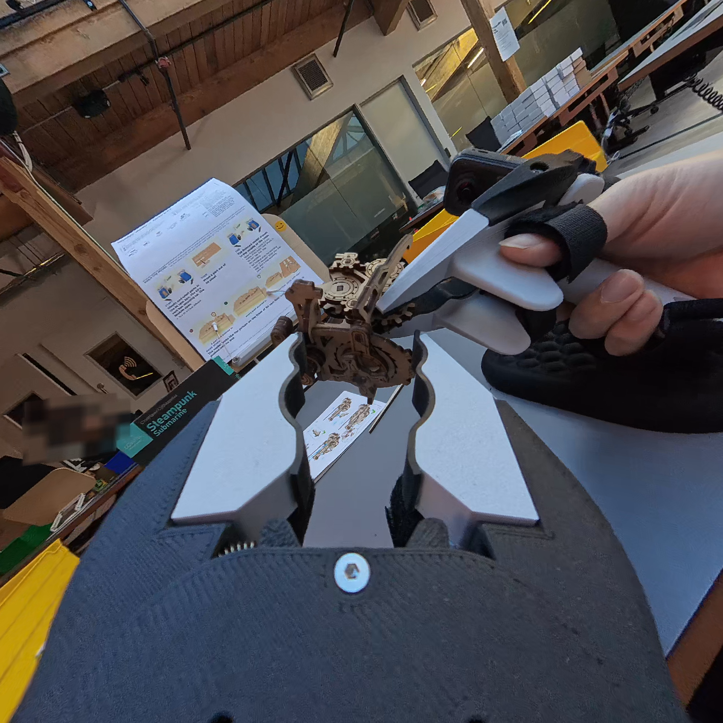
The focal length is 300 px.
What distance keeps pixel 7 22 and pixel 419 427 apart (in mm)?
3865

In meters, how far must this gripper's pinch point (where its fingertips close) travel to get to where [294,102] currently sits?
5.241

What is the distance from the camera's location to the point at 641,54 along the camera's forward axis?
2.955 metres

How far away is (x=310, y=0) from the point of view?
11.926 feet

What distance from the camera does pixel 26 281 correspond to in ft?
11.930

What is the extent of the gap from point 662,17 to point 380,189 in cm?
314.7

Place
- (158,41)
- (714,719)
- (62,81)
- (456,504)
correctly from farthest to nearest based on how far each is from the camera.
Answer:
(158,41) → (62,81) → (714,719) → (456,504)

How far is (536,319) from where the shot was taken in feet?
0.532

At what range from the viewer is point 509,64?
139.32 inches

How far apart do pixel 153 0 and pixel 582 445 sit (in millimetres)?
4026

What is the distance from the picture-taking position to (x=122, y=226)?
11.448 ft

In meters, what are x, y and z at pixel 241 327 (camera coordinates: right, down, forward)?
(-0.242, -0.070, 0.613)

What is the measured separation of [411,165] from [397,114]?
2.428 feet

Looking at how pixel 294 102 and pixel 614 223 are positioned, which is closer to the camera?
pixel 614 223

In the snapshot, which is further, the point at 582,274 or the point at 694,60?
the point at 694,60

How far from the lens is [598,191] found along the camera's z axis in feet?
0.548

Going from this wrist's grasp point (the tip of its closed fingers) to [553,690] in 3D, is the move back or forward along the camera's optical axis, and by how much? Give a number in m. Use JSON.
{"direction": "back", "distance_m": 0.114}

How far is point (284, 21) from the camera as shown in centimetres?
363.9

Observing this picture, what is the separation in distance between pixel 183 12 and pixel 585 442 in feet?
13.149

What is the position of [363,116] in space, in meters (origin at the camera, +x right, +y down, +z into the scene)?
(0.035, -3.512, 4.343)

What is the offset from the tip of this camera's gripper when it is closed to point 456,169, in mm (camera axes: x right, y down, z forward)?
(72, -130, 74)

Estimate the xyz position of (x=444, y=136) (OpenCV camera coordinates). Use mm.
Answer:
(1320, -3582, 4821)

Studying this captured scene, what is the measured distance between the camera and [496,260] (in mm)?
142

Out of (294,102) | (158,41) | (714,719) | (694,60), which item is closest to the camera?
(714,719)

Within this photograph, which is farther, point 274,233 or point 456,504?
point 274,233

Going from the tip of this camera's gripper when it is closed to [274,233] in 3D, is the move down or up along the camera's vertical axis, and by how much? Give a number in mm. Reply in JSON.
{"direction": "up", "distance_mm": 259}

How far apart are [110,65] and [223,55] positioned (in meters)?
1.301
